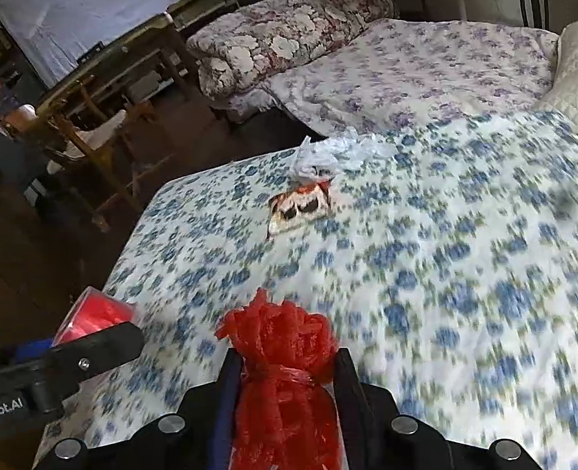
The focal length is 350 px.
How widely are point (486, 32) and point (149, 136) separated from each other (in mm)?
1957

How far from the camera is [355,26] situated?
1.197 meters

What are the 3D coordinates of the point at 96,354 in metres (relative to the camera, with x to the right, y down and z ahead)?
(-0.086, 0.051, 0.132)

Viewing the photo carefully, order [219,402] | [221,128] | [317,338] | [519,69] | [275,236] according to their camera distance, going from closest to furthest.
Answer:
[219,402] < [317,338] < [275,236] < [519,69] < [221,128]

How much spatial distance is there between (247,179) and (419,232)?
0.642 feet

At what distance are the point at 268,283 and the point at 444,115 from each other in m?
0.500

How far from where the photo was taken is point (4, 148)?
193.2cm

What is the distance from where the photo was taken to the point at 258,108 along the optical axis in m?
1.176

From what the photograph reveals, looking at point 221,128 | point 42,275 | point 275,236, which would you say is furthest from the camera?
point 221,128

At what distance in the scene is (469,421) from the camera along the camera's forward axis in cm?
14.1

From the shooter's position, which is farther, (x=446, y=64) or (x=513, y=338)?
(x=446, y=64)

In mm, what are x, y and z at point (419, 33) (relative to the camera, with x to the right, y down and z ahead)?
(453, -725, 1035)

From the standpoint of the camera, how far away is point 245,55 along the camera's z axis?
42.71 inches

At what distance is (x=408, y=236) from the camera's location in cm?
23.8

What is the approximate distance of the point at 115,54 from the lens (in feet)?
4.874

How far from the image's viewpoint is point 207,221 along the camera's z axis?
0.348m

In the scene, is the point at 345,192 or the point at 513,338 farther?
the point at 345,192

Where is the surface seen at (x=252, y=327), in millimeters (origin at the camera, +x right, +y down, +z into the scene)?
(-13, 32, 119)

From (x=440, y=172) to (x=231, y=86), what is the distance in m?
1.056

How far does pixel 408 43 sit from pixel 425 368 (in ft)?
3.895

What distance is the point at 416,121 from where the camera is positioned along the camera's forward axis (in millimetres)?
598

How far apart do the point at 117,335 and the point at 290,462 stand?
0.101 metres

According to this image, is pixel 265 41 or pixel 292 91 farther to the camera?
pixel 265 41
